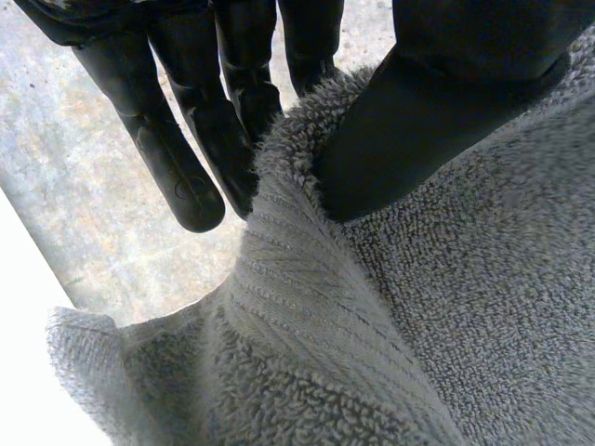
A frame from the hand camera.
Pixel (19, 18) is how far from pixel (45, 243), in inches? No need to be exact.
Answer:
15 in
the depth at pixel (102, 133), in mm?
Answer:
642 mm
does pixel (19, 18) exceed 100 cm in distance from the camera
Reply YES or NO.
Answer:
NO
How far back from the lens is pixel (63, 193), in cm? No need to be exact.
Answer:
65 cm
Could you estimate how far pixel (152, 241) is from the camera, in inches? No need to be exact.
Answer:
27 in
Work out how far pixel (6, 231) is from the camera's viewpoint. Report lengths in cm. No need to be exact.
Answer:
58 cm
